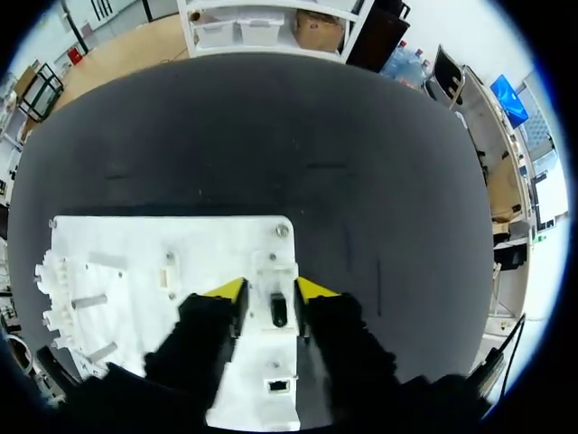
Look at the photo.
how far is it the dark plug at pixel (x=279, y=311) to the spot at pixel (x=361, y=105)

22.8 centimeters

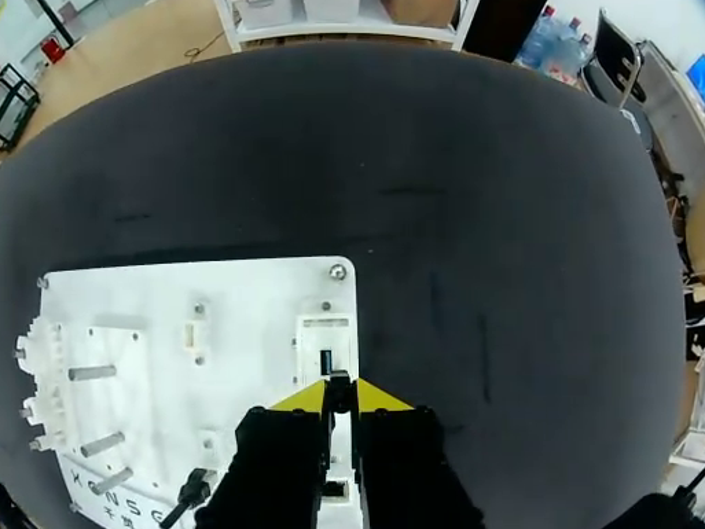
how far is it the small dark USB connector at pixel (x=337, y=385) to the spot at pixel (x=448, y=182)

15.3 centimeters

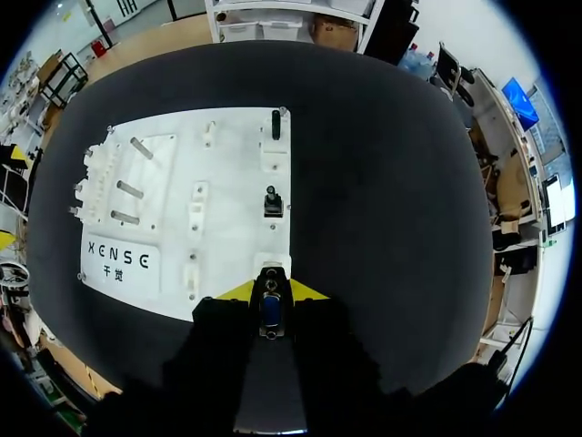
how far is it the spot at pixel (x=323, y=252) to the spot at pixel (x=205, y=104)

24.3 centimeters

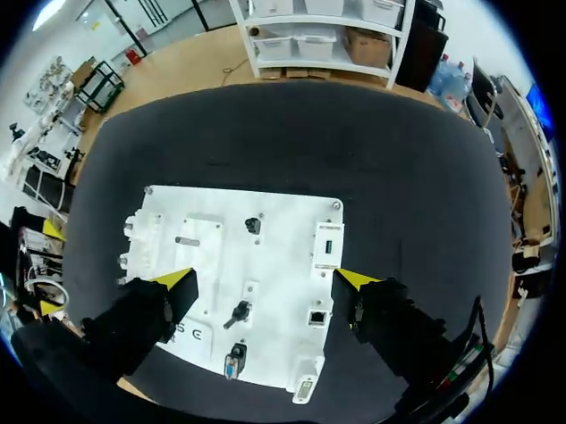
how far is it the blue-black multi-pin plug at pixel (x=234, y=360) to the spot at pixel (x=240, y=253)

12.4 centimeters

